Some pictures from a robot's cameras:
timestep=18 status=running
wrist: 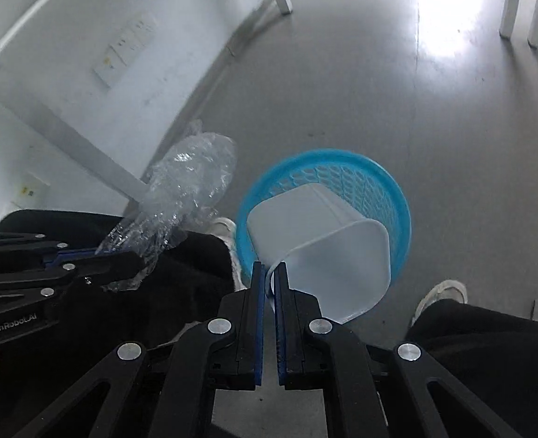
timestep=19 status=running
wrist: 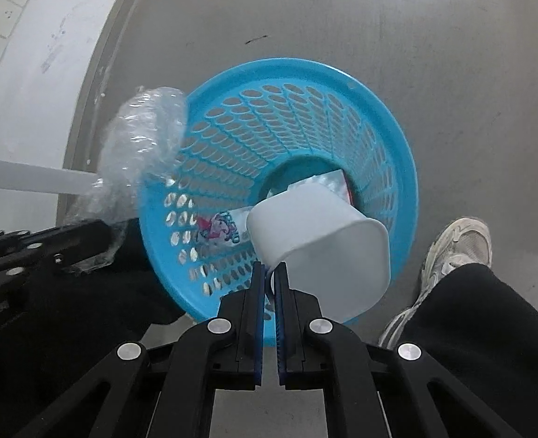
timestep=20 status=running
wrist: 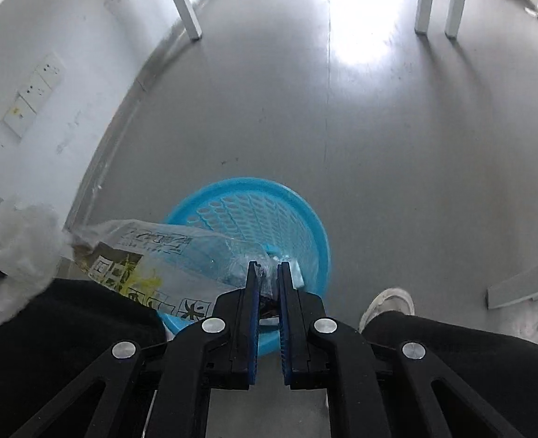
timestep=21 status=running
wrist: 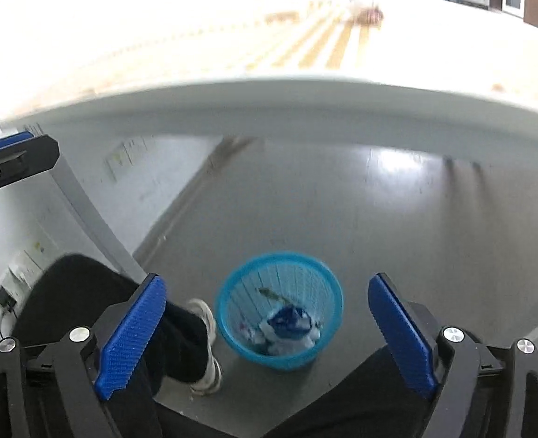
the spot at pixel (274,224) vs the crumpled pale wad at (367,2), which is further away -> the spot at pixel (274,224)
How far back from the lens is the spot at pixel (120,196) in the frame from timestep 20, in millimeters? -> 792 mm
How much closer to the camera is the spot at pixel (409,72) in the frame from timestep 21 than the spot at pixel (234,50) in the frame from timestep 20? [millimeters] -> 830 mm
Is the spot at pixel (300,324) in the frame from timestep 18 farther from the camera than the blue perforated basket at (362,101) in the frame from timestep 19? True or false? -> false
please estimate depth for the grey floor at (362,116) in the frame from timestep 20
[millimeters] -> 762 mm
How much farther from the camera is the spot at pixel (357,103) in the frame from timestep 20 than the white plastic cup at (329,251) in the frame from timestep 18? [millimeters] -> 650 mm
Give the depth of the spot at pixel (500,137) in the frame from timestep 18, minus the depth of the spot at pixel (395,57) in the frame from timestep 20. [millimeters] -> -253 mm
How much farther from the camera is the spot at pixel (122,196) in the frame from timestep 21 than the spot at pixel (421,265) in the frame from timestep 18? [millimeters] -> 309 mm
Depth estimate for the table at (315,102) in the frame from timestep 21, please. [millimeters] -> 183 mm
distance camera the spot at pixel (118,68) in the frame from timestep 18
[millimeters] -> 622 mm
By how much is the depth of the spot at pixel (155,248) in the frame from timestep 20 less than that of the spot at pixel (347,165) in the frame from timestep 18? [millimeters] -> 301 mm
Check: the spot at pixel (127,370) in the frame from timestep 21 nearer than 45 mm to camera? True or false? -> false
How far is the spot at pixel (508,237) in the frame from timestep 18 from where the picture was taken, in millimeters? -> 512 mm
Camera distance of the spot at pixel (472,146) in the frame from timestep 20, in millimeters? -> 661 mm
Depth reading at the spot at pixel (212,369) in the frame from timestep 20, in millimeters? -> 68 mm
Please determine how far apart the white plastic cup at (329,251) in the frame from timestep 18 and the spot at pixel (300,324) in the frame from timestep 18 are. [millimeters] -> 51 mm
